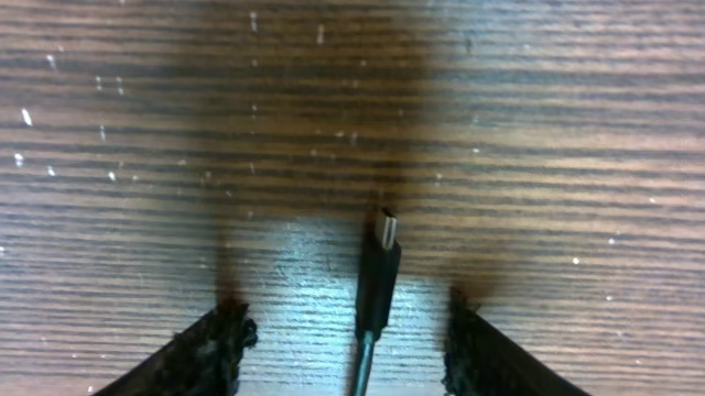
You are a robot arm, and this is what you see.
the spot at [57, 206] depth estimate ... 3.3 inches.
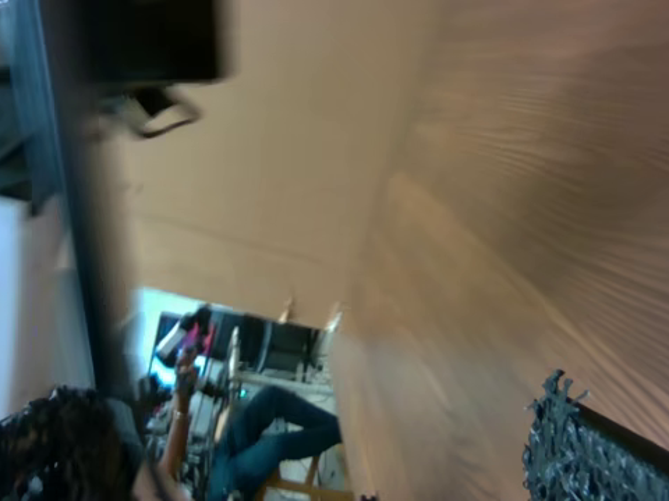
the spot at [170, 71] depth estimate ... 6.5 inches.
